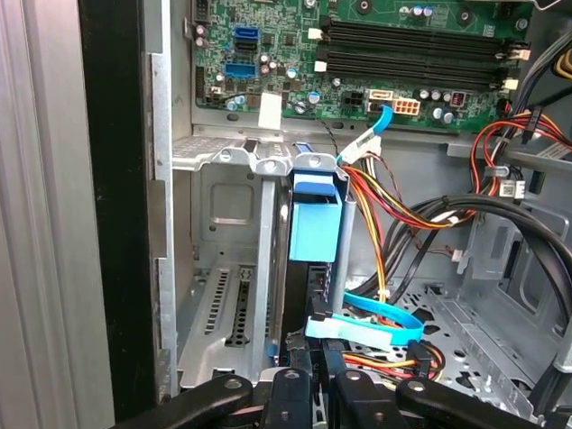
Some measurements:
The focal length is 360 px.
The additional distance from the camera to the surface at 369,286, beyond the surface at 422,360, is 9.4 cm.
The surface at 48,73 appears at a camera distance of 27.5 cm.
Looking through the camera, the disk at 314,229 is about 15.5 cm away.
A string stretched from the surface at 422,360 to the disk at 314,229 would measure 8.2 cm.
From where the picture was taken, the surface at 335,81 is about 26.0 cm away.
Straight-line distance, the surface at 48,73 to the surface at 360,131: 24.9 cm.
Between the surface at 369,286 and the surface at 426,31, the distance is 19.0 cm.
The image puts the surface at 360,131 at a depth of 29.2 cm.
